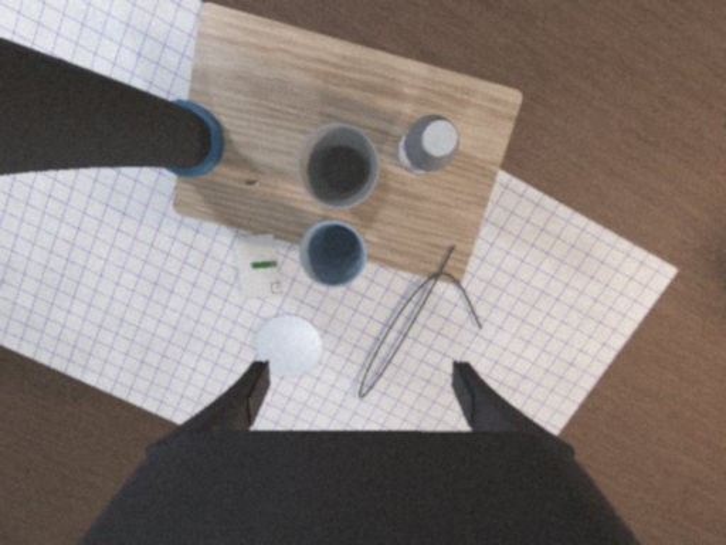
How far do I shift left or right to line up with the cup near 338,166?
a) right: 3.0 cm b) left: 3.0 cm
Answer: b) left: 3.0 cm
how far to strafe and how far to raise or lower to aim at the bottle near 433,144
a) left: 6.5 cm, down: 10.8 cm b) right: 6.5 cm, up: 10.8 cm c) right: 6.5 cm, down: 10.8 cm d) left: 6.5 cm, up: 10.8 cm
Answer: b) right: 6.5 cm, up: 10.8 cm
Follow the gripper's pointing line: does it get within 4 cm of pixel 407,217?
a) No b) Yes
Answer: a) No
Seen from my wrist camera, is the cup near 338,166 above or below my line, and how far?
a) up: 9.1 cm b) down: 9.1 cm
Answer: a) up: 9.1 cm
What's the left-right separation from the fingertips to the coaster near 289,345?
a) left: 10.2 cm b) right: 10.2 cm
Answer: a) left: 10.2 cm
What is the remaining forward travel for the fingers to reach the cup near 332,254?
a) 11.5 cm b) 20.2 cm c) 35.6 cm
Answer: c) 35.6 cm
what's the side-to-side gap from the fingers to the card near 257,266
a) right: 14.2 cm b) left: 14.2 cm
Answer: b) left: 14.2 cm
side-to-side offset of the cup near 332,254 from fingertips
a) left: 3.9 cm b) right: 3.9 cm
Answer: a) left: 3.9 cm
